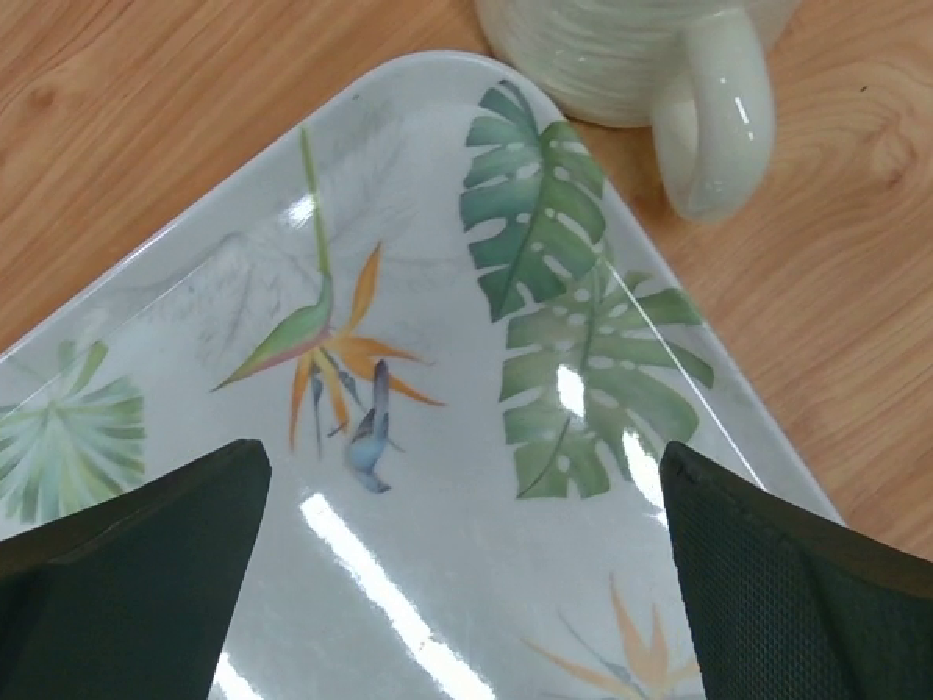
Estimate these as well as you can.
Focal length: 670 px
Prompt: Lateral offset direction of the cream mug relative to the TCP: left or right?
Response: The cream mug? right.

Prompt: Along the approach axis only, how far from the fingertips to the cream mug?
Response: About 0.089 m, forward only.

